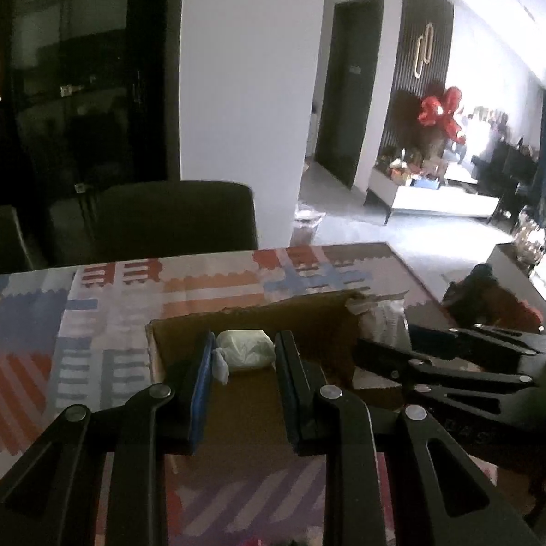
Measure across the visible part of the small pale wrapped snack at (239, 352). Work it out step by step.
True size ≈ 2.1 cm
Opposite edges: (230, 330), (247, 370)
Size in pixels = sqrt((247 - 230)^2 + (370 - 330)^2) = 43 px
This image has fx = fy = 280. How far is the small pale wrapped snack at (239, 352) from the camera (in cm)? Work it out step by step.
Depth = focal length * true size / size in pixels = 280 * 2.1 / 43 = 13.7 cm
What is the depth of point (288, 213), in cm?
150.7
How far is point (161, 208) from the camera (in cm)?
59.8
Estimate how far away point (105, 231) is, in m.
0.592
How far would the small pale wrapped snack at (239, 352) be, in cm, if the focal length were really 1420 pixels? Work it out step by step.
Depth = focal length * true size / size in pixels = 1420 * 2.1 / 43 = 69.3 cm
